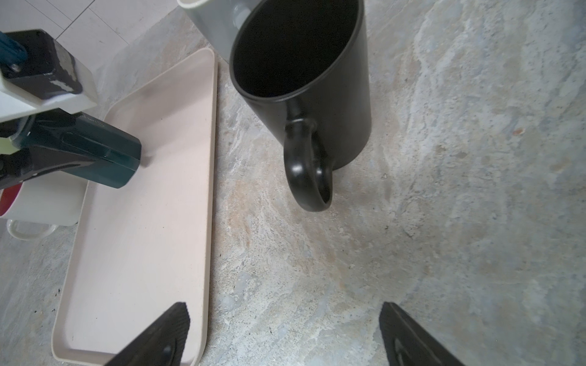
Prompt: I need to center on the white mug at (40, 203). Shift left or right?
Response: Left.

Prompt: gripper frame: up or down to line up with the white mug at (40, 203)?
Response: Down.

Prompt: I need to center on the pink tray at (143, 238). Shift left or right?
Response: Left.

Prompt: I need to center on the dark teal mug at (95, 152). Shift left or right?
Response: Left.

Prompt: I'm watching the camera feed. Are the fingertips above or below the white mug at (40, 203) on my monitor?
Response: Below.

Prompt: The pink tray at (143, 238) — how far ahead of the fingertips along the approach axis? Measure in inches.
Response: 6.2 inches.

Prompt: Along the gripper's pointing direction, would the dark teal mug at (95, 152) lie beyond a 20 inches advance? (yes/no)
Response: No.

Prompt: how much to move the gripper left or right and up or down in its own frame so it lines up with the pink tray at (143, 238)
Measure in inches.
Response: Left by 7.4 inches and down by 3.3 inches.

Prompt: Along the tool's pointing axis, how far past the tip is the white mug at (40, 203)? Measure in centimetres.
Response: 20.7 centimetres.

